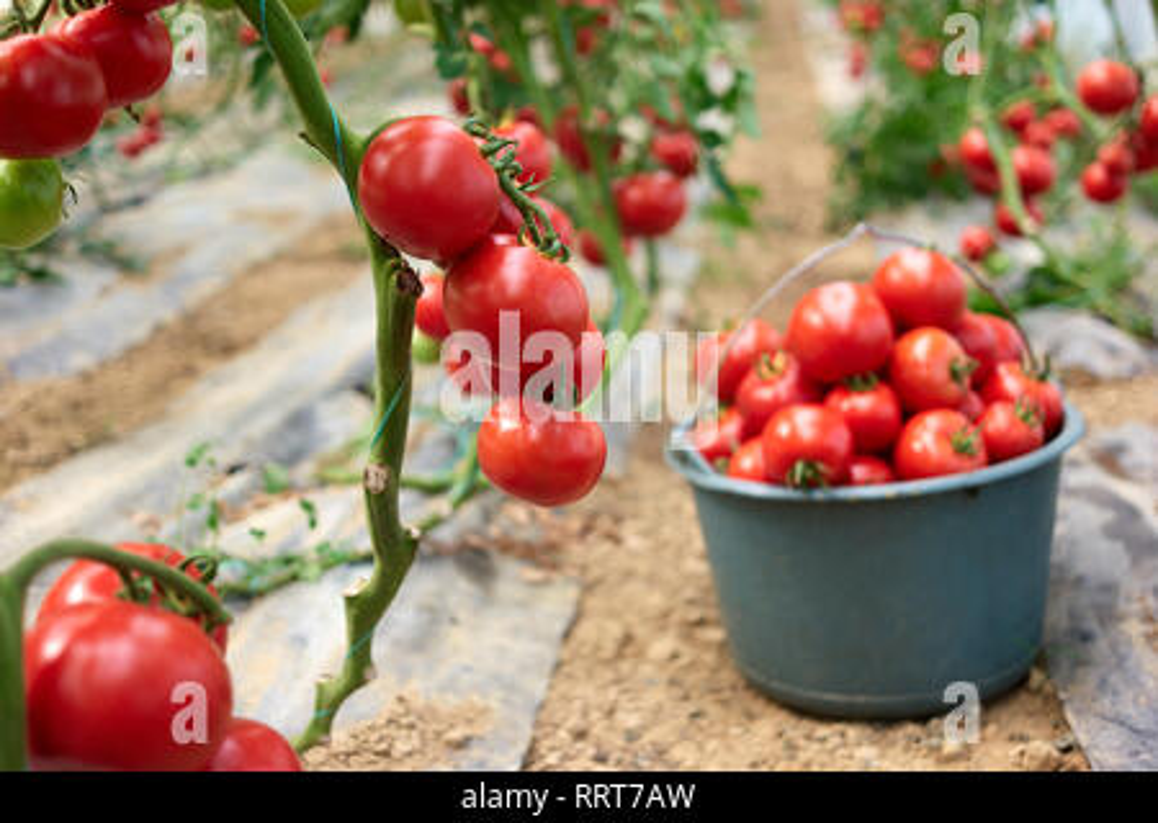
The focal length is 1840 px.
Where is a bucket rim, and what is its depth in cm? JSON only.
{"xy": [871, 495], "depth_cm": 125.1}
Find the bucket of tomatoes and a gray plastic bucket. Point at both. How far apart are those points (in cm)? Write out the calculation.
Bucket of tomatoes: at (878, 489), depth ≈ 125.1 cm
Gray plastic bucket: at (883, 579), depth ≈ 129.0 cm
Gap in the image plane ≈ 6.5 cm
Depth gap = 129.0 − 125.1 = 3.9 cm
Straight-line distance = √(gap in the image plane² + depth gap²) = √(6.5² + 3.9²) = 7.6 cm
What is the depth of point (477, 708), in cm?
134.4
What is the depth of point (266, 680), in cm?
129.7
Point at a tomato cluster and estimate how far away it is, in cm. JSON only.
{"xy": [492, 291], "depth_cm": 88.2}
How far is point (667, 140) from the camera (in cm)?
177.2
